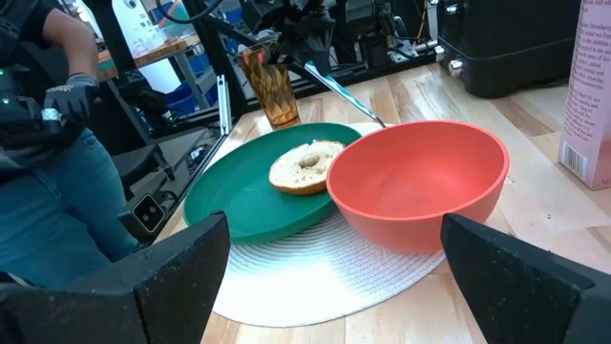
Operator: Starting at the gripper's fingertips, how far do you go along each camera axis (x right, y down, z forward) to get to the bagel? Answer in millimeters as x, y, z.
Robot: (-23, -23, 295)
